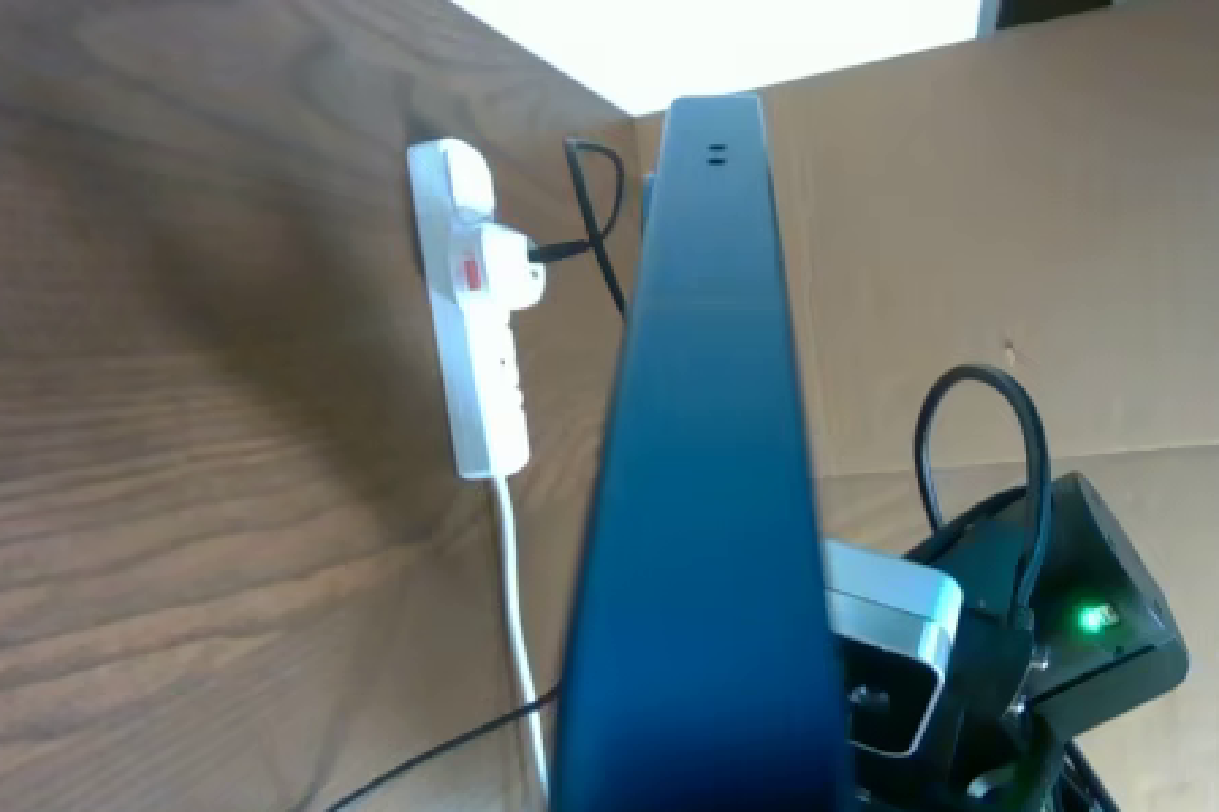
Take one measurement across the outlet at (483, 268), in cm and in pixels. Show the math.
Physical size ~ 20.3 cm
Endpoints: (462, 141), (516, 468)
Apparent size = sqrt((516 - 462)**2 + (468 - 141)**2) = 331 px
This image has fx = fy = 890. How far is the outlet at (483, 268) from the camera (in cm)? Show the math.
Depth = focal length * physical size / apparent size = 890 * 20.3 / 331 = 54.6 cm
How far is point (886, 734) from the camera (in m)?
0.187
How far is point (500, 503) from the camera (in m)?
0.590
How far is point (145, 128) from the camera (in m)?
0.346
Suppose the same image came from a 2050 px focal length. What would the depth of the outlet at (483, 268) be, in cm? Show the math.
Depth = focal length * physical size / apparent size = 2050 * 20.3 / 331 = 125.7 cm
